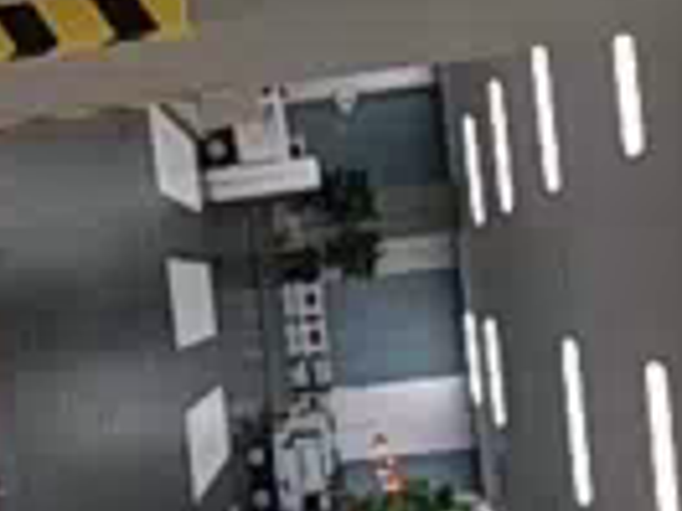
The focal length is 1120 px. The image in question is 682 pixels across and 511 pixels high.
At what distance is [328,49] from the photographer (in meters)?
2.465

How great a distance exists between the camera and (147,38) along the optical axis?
2109 millimetres

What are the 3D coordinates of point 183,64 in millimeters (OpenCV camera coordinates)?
(-342, -404, 2399)

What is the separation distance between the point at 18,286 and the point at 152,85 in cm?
142.7

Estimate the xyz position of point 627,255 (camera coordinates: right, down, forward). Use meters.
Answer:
(1.664, 0.015, 6.891)

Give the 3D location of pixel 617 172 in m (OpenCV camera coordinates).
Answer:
(1.615, -0.478, 6.983)

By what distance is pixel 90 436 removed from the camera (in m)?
4.424

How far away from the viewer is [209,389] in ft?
25.079

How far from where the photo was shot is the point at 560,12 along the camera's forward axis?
2.442 m

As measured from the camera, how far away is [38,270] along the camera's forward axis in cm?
396.7

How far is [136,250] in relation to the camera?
5.828 meters

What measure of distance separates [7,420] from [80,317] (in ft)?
3.619

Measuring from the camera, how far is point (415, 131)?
411.06 inches

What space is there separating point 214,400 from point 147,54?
19.348ft

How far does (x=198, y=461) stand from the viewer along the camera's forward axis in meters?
6.967
